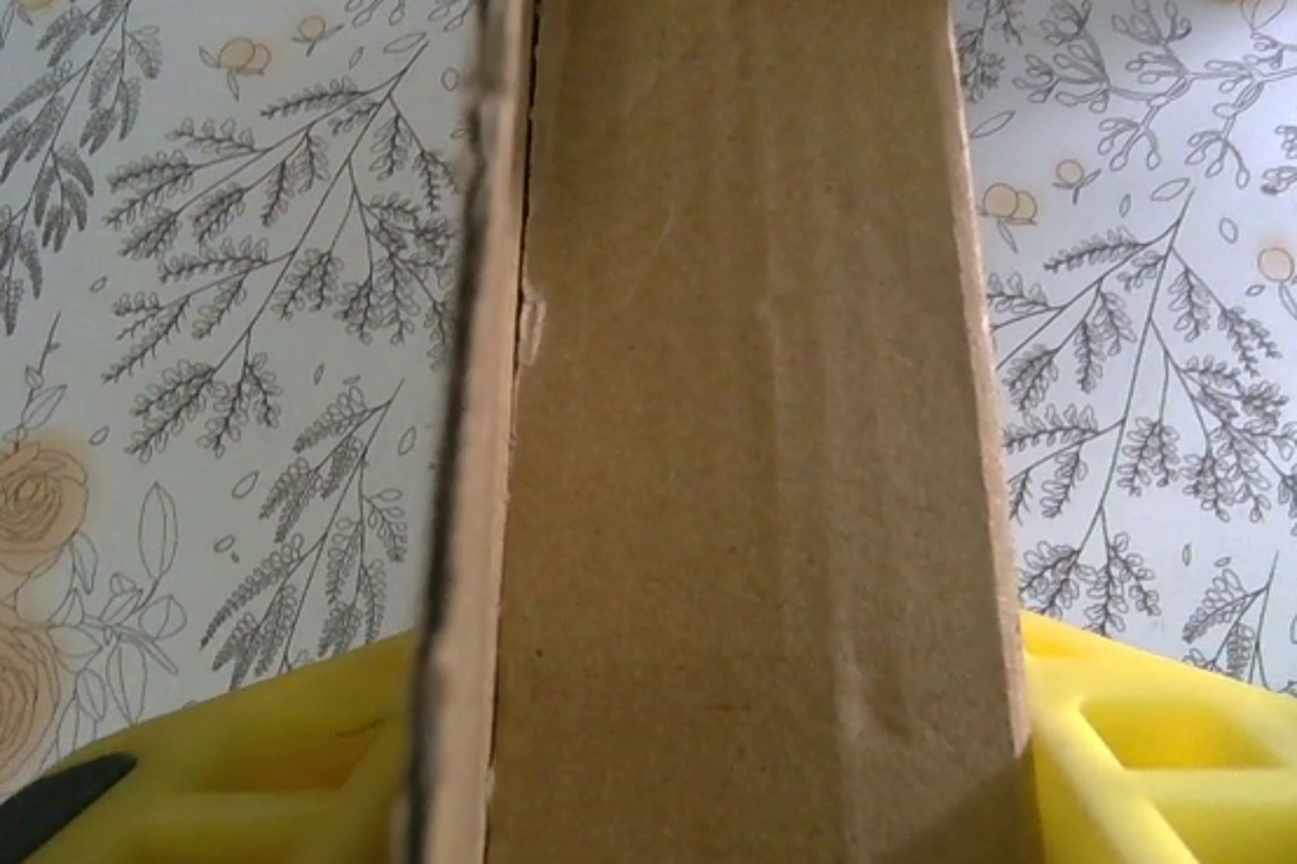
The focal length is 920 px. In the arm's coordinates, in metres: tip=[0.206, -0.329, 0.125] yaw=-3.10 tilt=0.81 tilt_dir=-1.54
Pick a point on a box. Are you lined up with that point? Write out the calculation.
Box: at (719, 649)
Where the gripper would land if lowered straight down: (732, 651)
Offset right in the picture ≈ -0.001 m
Offset up in the picture ≈ 0.000 m
Picture right, in the arm's axes = (cos(yaw), sin(yaw)) = (cos(-3.10), sin(-3.10)) = (-0.999, -0.042)
Picture up, in the arm's axes = (-sin(yaw), cos(yaw)) = (0.042, -0.999)
Move = offset right × picture right + offset up × picture up = -0.001 × (-0.999, -0.042) + 0.000 × (0.042, -0.999) = (0.001, 0.000) m
Goal = tip + move = (0.206, -0.329) + (0.001, 0.000) = (0.207, -0.329) m
Distance to move = √(0.001² + 0.000²) = 0.001 m
Lined up (within 0.02 m)? 0.001 < 0.02, so yes
